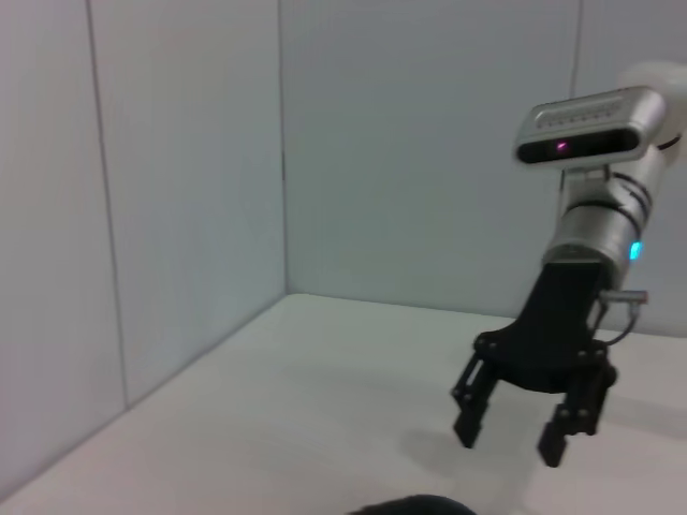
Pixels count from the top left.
more distant: the spot at (414,493) or the spot at (543,341): the spot at (414,493)
less depth (the spot at (556,487) vs the spot at (582,373)): the spot at (582,373)
depth diff the spot at (486,224) - the spot at (284,413): 9 in
straight-line distance the spot at (356,382) to the spot at (543,341): 13 in
the spot at (356,382) z-depth: 29 in
real distance the spot at (556,487) to the spot at (486,224): 16 in
